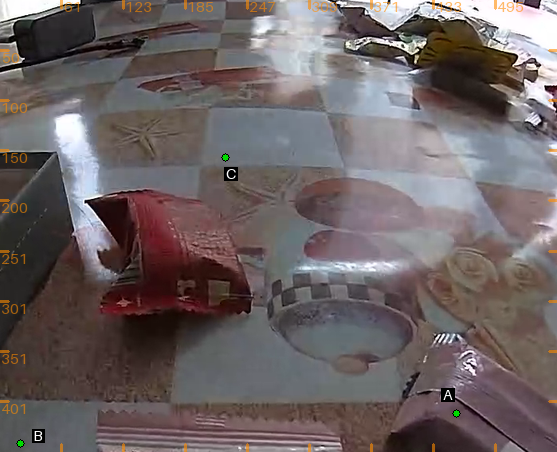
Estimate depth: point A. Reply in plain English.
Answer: I'd estimate 11.0cm.
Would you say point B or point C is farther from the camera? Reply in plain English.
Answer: Point C lies farther out.
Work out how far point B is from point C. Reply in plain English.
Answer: That's roughly 15.7cm.
